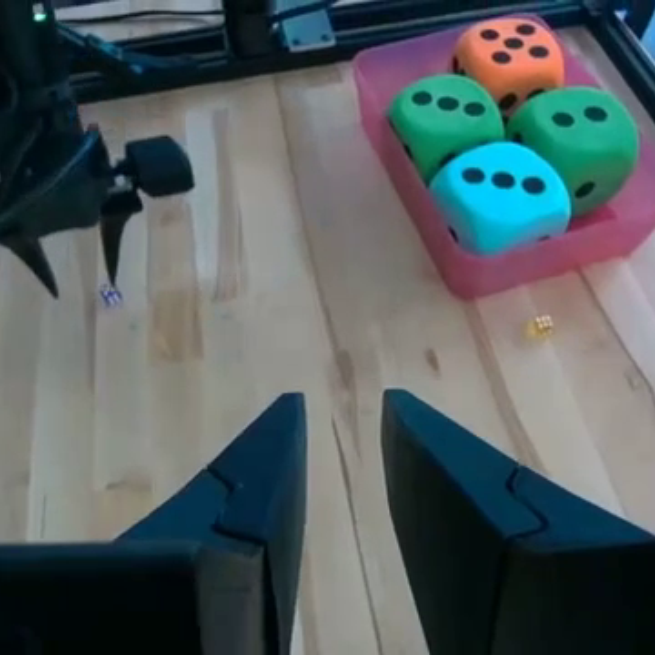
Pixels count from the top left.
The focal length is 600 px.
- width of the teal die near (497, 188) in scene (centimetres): 8.5
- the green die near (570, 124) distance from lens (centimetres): 46.4
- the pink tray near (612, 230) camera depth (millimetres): 438
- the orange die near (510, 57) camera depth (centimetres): 49.8
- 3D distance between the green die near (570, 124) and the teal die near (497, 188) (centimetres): 9.8
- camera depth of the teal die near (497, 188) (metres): 0.428
